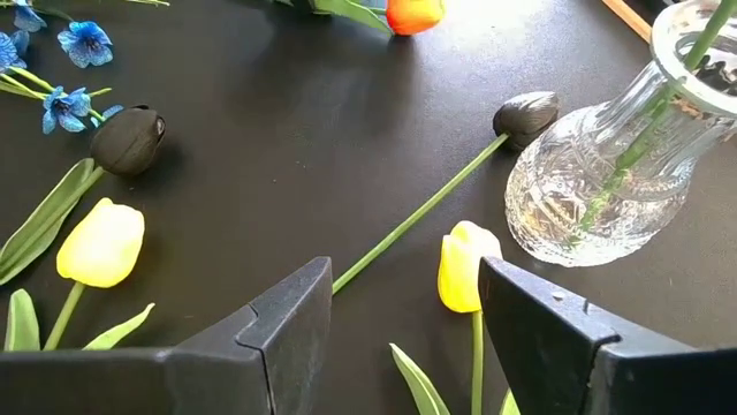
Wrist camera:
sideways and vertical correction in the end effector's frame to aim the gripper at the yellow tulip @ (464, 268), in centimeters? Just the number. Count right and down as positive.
(3.6, 4.1)
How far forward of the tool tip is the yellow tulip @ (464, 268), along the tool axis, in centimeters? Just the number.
7.4
